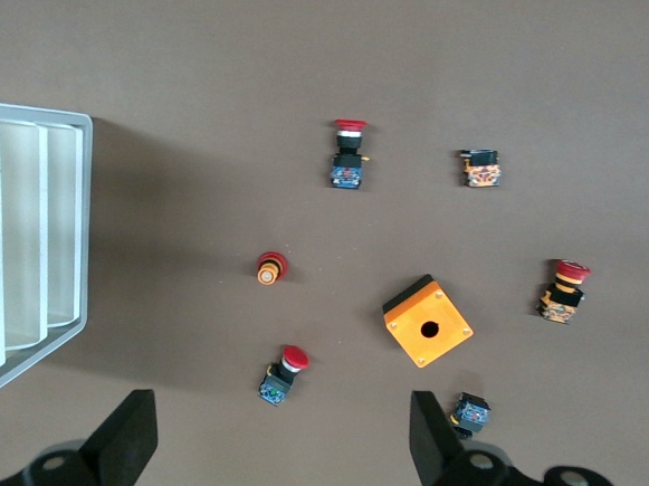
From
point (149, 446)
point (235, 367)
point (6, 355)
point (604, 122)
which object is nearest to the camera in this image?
point (149, 446)

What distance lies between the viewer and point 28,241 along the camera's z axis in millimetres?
469

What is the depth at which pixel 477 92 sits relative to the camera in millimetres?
510

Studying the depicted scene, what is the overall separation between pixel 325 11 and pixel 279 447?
583 millimetres

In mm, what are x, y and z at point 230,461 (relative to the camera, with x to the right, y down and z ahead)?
(-141, 330, 635)

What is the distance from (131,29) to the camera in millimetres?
508

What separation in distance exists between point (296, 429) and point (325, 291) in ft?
0.713

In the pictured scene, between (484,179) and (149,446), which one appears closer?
(149,446)

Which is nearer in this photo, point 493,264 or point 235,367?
point 493,264

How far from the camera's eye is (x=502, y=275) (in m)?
0.557

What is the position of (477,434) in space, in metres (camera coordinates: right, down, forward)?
(0.219, 0.273, 0.609)

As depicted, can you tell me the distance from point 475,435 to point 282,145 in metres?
0.482

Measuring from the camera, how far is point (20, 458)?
0.649 meters

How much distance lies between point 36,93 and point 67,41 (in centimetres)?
7.5

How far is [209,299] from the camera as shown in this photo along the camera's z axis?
579 mm

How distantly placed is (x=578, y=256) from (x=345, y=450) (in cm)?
41.6

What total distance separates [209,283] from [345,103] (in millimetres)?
288

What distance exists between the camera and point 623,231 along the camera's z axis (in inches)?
21.22

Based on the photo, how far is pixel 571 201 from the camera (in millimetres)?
533

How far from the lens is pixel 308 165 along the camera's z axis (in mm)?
535

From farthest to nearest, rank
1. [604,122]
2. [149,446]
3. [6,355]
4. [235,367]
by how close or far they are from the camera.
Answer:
[235,367], [604,122], [6,355], [149,446]

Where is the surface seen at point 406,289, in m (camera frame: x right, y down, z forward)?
(0.106, 0.062, 0.565)

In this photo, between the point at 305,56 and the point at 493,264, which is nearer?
the point at 305,56
